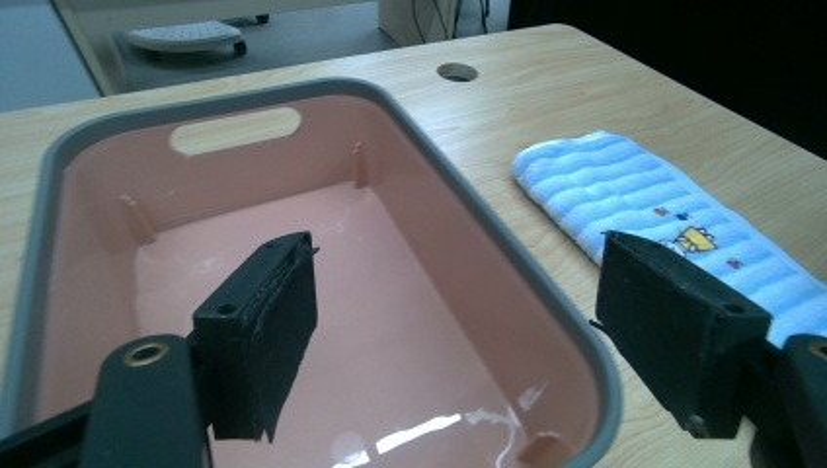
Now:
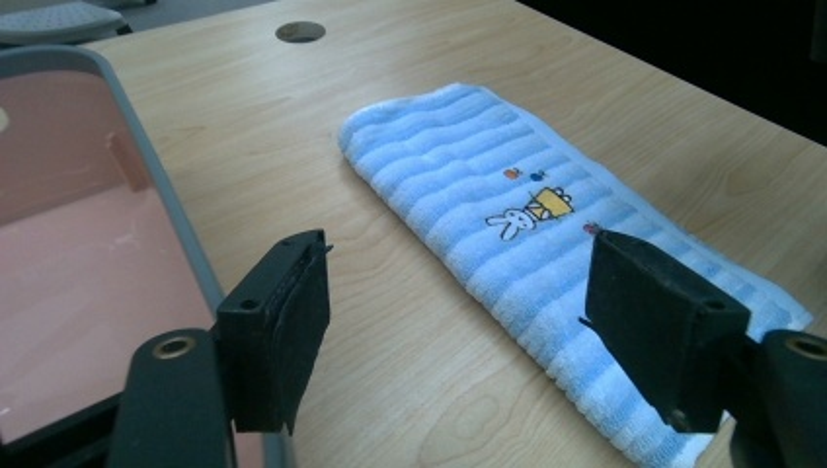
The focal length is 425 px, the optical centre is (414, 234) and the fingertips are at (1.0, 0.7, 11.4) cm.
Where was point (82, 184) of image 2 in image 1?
[323, 177]
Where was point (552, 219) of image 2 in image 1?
[699, 252]
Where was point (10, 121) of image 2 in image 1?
[301, 126]
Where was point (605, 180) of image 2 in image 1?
[742, 226]
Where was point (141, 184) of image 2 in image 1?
[363, 183]
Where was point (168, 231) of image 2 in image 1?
[386, 222]
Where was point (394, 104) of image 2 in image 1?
[560, 143]
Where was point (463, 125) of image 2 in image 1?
[615, 167]
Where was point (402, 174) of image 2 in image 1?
[574, 201]
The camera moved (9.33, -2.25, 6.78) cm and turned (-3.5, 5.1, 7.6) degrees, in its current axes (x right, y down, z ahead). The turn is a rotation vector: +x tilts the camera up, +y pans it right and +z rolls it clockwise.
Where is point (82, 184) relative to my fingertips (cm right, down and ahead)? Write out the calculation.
Same point in image 1: (323, 177)
Lens distortion: small
Without the rotation = (323, 177) rotated by (3.5, -5.1, -7.6) degrees = (273, 164)
Disparity in x = 273 − 82 = 191 px
Pixels from centre = 273 − 414 = -141 px
Depth = (focal length × move right − pixels from centre × move ahead) ÷ disparity = (425 × 9.33 − (-141) × 6.78) ÷ 191 = (3965.25 − (-955.98)) ÷ 191 = 4921.23 ÷ 191 = 25.8 cm
Right of the camera ≈ -20.4 cm
Down from the camera ≈ -3.1 cm
Offset = (right, down, depth) − fingertips = (-20.4, -3.1, 25.8) − (1.0, 0.7, 11.4) = (-21.4, -3.8, 14.4) cm
Would the fingertips close on that exact spot? no
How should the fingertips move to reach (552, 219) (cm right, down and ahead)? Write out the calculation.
Same point in image 1: (699, 252)
Lens distortion: small
Without the rotation = (699, 252) rotated by (3.5, -5.1, -7.6) degrees = (646, 192)
Disparity in x = 646 − 552 = 94 px
Pixels from centre = 646 − 414 = 232 px
Depth = (focal length × move right − pixels from centre × move ahead) ÷ disparity = (425 × 9.33 − 232 × 6.78) ÷ 94 = (3965.25 − 1572.96) ÷ 94 = 2392.29 ÷ 94 = 25.4 cm
Right of the camera = (x − centre x) × depth ÷ focal length = (552 − 414) × 25.4 ÷ 425 = 8.2 cm
Down from the camera = (y − centre y) × depth ÷ focal length = (219 − 234) × 25.4 ÷ 425 = -0.9 cm
Offset = (right, down, depth) − fingertips = (8.2, -0.9, 25.4) − (1.0, 0.7, 11.4) = (7.2, -1.6, 14.0) cm
Would the fingertips close on that exact spot? no
